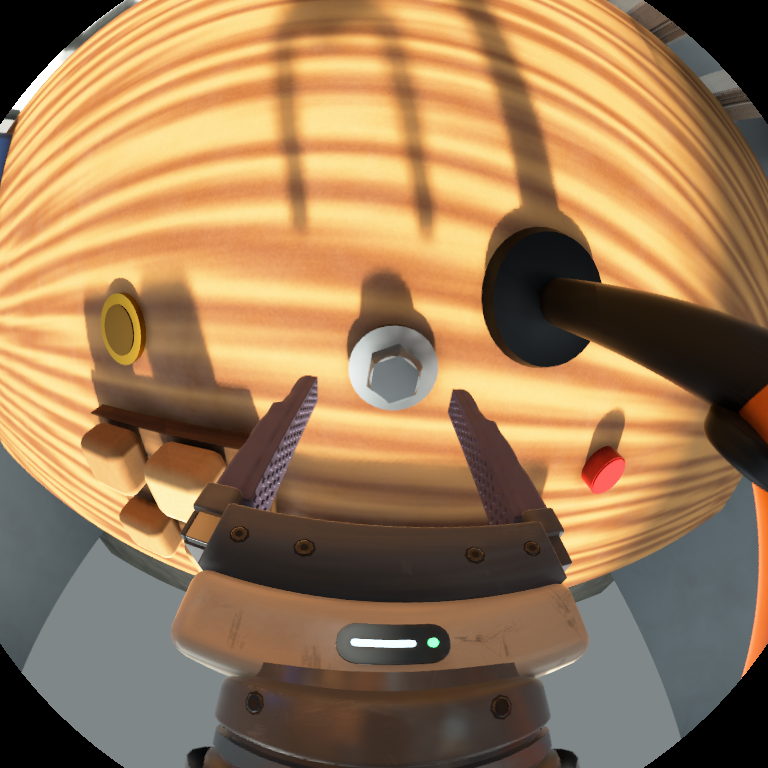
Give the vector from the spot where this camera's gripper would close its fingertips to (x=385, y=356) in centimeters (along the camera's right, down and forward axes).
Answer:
(0.1, -2.5, 2.0)

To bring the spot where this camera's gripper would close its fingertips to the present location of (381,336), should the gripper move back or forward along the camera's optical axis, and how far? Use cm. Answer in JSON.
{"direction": "forward", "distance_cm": 3.1}

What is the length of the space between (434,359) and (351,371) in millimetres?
63

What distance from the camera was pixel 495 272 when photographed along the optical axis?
17.8cm

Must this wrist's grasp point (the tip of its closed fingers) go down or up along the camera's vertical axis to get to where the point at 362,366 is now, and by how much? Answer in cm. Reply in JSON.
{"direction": "up", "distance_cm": 2.0}

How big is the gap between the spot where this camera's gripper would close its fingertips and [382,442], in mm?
88

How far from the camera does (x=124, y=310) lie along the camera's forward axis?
0.181 meters

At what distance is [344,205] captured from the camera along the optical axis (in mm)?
169

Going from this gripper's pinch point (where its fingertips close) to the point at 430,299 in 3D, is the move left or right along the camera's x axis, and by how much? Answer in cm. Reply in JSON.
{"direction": "right", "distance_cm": 3.4}

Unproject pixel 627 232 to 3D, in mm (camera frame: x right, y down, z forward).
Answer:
(230, -143, 164)

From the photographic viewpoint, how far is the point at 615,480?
245 millimetres

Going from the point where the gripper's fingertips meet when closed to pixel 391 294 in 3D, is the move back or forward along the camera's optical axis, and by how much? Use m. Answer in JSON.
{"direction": "forward", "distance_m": 0.027}

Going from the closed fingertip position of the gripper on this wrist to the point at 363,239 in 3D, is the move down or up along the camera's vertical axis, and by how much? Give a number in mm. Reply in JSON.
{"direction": "up", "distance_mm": 109}

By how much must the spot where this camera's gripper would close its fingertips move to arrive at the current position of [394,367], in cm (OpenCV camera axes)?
(0.7, -1.8, 1.9)

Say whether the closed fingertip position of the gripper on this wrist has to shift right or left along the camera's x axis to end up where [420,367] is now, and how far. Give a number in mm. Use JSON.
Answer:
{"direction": "right", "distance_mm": 25}

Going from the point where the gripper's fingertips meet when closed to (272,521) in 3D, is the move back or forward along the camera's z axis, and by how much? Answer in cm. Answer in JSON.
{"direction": "back", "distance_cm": 11.3}

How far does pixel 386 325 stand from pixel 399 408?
0.067 metres

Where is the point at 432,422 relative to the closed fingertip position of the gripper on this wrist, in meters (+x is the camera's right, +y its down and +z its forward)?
(0.041, 0.026, 0.068)

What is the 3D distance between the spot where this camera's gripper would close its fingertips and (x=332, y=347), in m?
0.068
